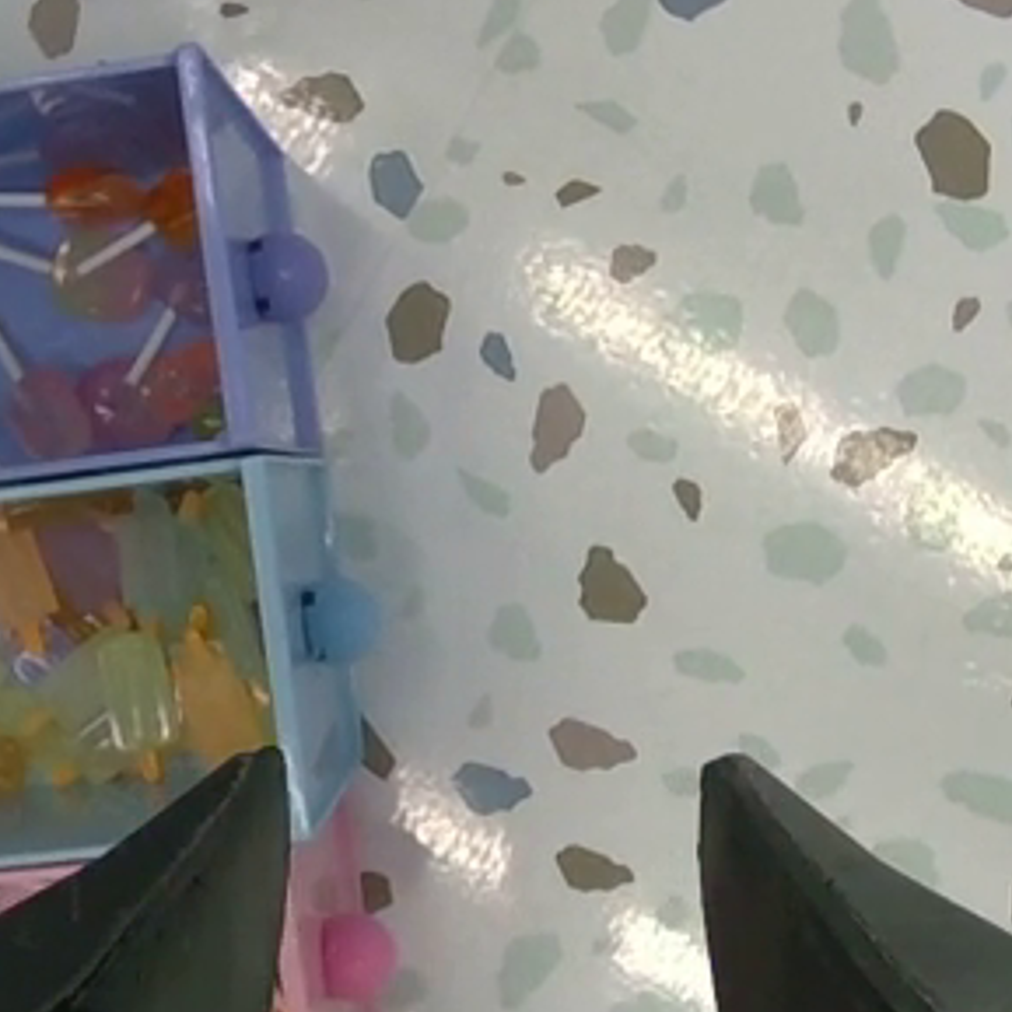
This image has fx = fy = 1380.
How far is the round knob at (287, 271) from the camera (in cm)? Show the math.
Physical size ≈ 1.8 cm
Edges: (287, 232), (287, 320)
Size in the image = 320 - 232 = 88 px
Distance = focal length × physical size / size in the image = 1380 × 1.8 / 88 = 28.2 cm
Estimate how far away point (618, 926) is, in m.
0.340
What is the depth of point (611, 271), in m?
0.323
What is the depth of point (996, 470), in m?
0.324
